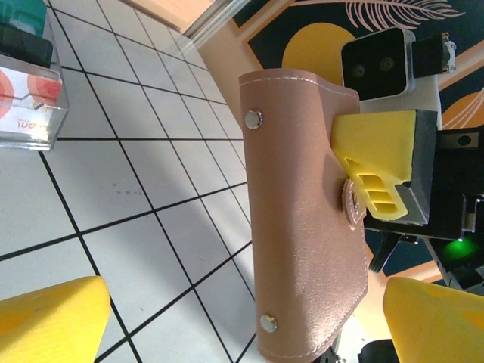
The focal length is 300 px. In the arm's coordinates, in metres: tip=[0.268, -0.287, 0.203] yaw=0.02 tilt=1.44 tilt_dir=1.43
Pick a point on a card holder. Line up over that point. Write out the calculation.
Card holder: pixel (302, 212)
Where the gripper would land: below the image
Gap right in the image ≈ 0.007 m
Gap up in the image ≈ 0.027 m
Image right, in the arm's axes = (cos(yaw), sin(yaw)) = (cos(0.02), sin(0.02)) = (1.000, 0.020)
Image up, in the arm's axes = (-sin(yaw), cos(yaw)) = (-0.020, 1.000)
Move = gap right · image right + gap up · image up = 0.007 · (1.000, 0.020) + 0.027 · (-0.020, 1.000) = (0.006, 0.027) m
New position = tip + move = (0.268, -0.287) + (0.006, 0.027) = (0.274, -0.260) m
Length of the move = √(0.006² + 0.027²) = 0.028 m
Already lined up (within 0.02 m)? 0.028 ≥ 0.02, so no
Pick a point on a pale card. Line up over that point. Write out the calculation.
Pale card: pixel (26, 106)
Where the gripper would land: below the image
Gap right in the image ≈ -0.102 m
Gap up in the image ≈ 0.182 m
Image right, in the arm's axes = (cos(yaw), sin(yaw)) = (cos(0.02), sin(0.02)) = (1.000, 0.020)
Image up, in the arm's axes = (-sin(yaw), cos(yaw)) = (-0.020, 1.000)
Move = gap right · image right + gap up · image up = -0.102 · (1.000, 0.020) + 0.182 · (-0.020, 1.000) = (-0.106, 0.180) m
New position = tip + move = (0.268, -0.287) + (-0.106, 0.180) = (0.162, -0.107) m
Length of the move = √((-0.106)² + 0.180²) = 0.209 m
Already lined up (within 0.02 m)? 0.209 ≥ 0.02, so no
